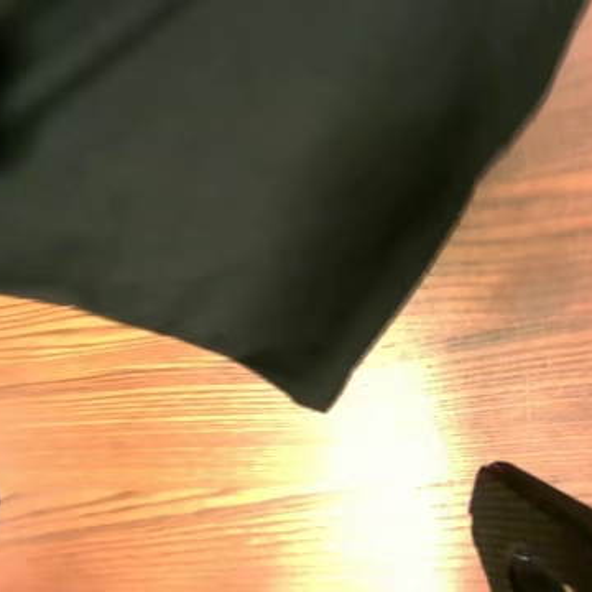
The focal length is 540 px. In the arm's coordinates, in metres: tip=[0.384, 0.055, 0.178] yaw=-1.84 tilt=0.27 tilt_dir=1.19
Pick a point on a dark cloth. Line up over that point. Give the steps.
Dark cloth: at (183, 165)
Going straight down, the gripper lands at: (336, 223)
Offset right in the image ≈ -0.079 m
Offset up in the image ≈ 0.024 m
Image right, in the arm's axes = (cos(yaw), sin(yaw)) = (cos(-1.84), sin(-1.84)) = (-0.266, -0.964)
Image up, in the arm's axes = (-sin(yaw), cos(yaw)) = (0.964, -0.266)
Move = offset right * image right + offset up * image up = -0.079 * (-0.266, -0.964) + 0.024 * (0.964, -0.266) = (0.044, 0.070) m
Goal = tip + move = (0.384, 0.055) + (0.044, 0.070) = (0.428, 0.125) m
Distance to move = sqrt(0.044^2 + 0.070^2) = 0.083 m
Already lined up (within 0.02 m)? 0.083 >= 0.02, so no
